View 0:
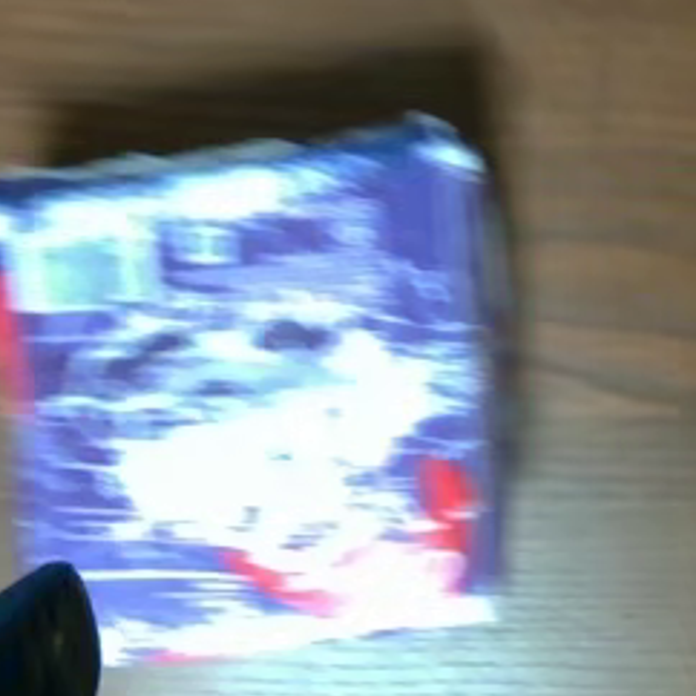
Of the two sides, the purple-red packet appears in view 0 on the left.
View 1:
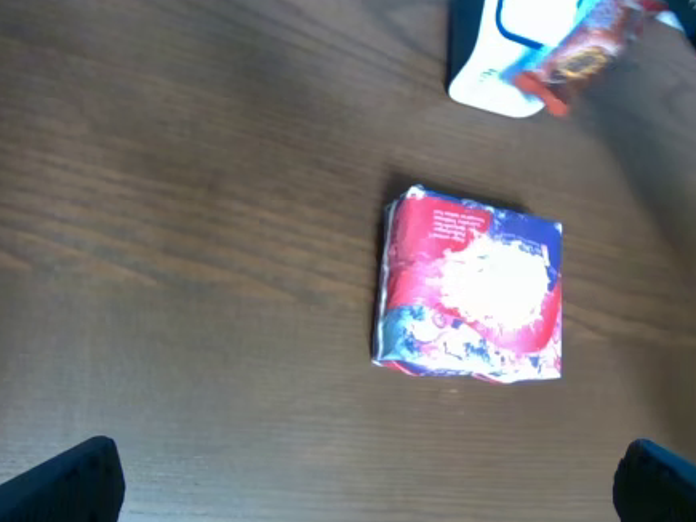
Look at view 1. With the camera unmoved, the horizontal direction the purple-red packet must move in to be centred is left.
